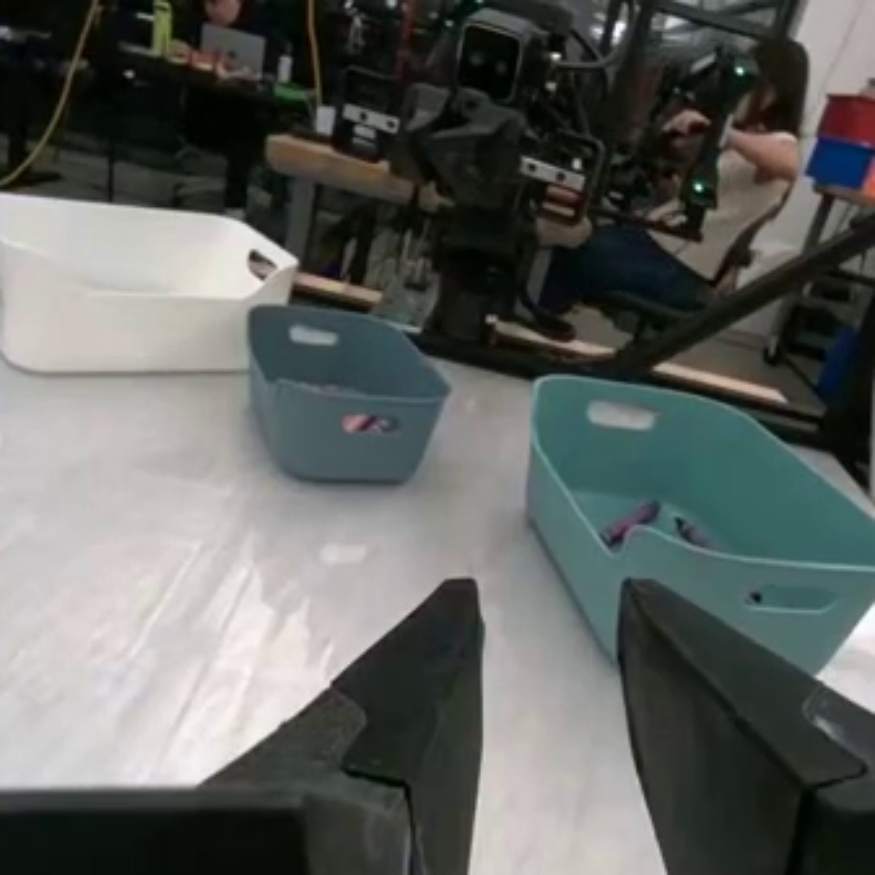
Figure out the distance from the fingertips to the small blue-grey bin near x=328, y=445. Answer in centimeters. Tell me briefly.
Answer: Around 39.9 cm to the small blue-grey bin near x=328, y=445.
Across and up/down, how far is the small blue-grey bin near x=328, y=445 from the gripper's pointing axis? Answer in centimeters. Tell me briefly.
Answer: You'd move 9.6 cm left and 9.7 cm down.
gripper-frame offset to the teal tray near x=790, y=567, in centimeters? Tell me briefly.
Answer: Move 12.1 cm right, 10.0 cm down and 21.9 cm forward.
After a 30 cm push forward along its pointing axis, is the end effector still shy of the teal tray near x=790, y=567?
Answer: no
